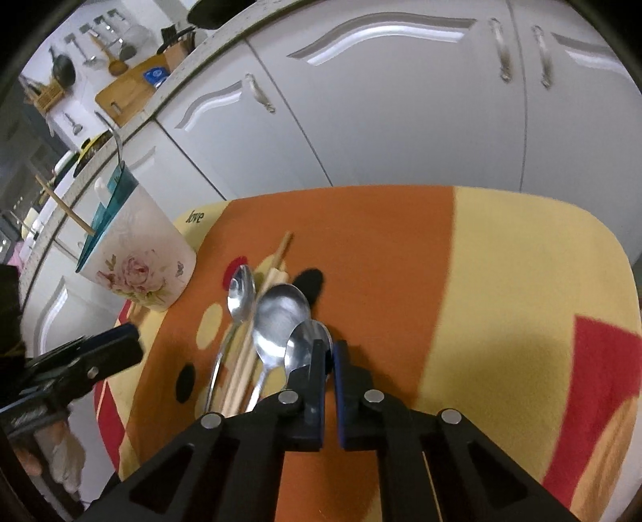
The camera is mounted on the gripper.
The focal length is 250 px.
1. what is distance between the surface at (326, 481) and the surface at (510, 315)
13.1 centimeters
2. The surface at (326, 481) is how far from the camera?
10.0 centimeters
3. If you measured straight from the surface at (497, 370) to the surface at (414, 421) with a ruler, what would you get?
6.0 centimeters
